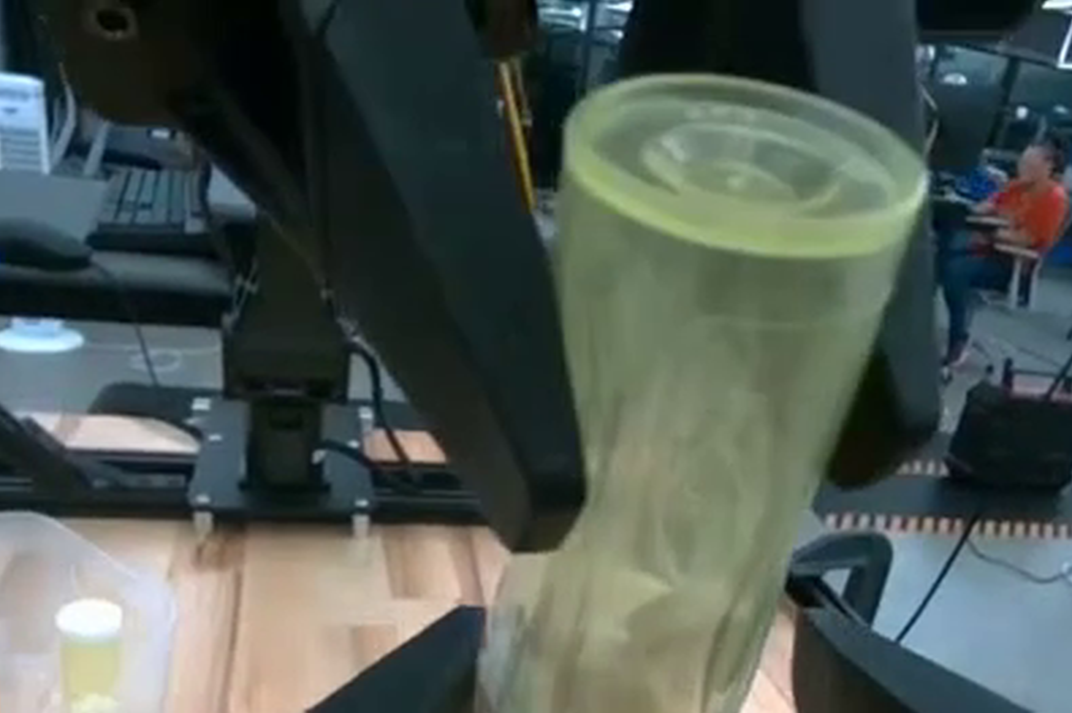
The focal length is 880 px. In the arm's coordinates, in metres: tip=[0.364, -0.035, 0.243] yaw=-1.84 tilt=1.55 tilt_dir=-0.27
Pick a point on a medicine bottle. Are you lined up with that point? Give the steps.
Medicine bottle: pixel (698, 405)
Spot straight below the gripper: (654, 637)
Error right in the image ~ -0.007 m (measured in the arm's xy plane; from this camera angle, the point appears right of the landing spot)
Error up in the image ~ -0.034 m (measured in the arm's xy plane; from this camera angle, the point appears above the landing spot)
Image right, in the arm's axes = (cos(yaw), sin(yaw)) = (cos(-1.84), sin(-1.84)) = (-0.266, -0.964)
Image up, in the arm's axes = (-sin(yaw), cos(yaw)) = (0.964, -0.266)
Move = error right * image right + error up * image up = -0.007 * (-0.266, -0.964) + (-0.034) * (0.964, -0.266) = (-0.031, 0.016) m
Target = tip + move = (0.364, -0.035) + (-0.031, 0.016) = (0.333, -0.019) m
Distance to move = sqrt((-0.031)**2 + 0.016**2) = 0.035 m
Lined up (within 0.02 m)? 0.035 >= 0.02, so no
